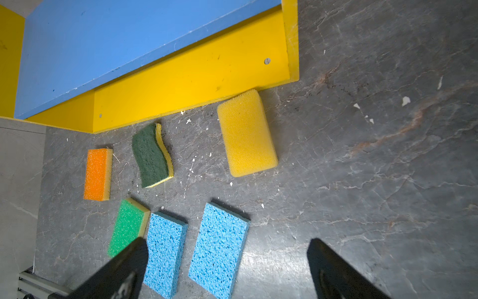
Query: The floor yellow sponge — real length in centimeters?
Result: 11.2 centimetres
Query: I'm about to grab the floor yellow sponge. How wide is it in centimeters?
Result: 7.1 centimetres
